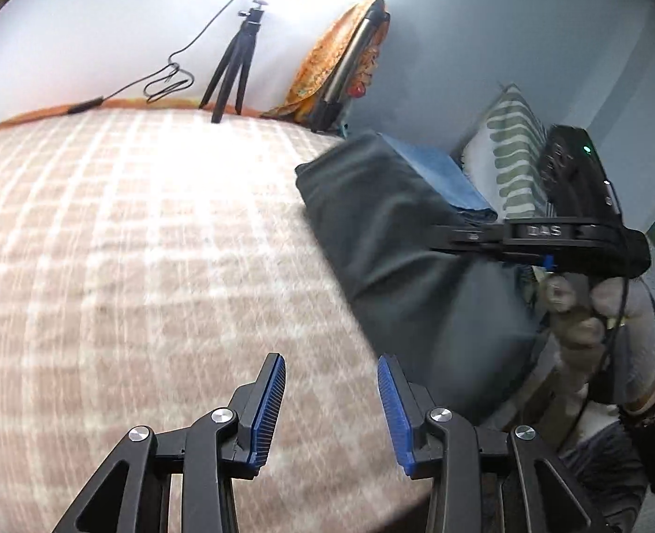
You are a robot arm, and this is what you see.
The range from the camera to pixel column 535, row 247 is 135 mm.
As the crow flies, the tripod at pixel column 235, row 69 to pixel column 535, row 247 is 480 mm.
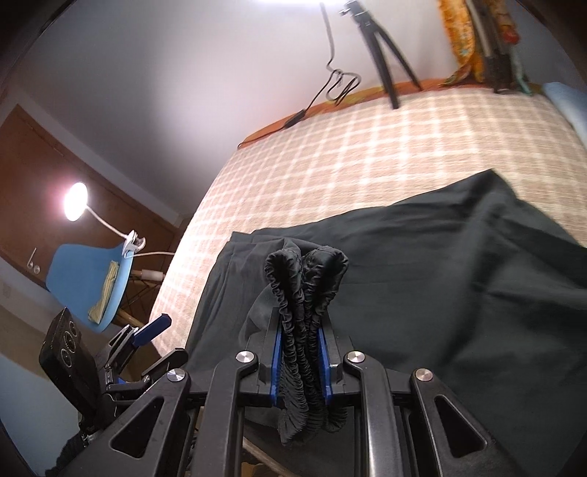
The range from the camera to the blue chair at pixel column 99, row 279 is 789 mm.
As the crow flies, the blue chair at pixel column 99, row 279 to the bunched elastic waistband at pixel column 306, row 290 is 1164 mm.
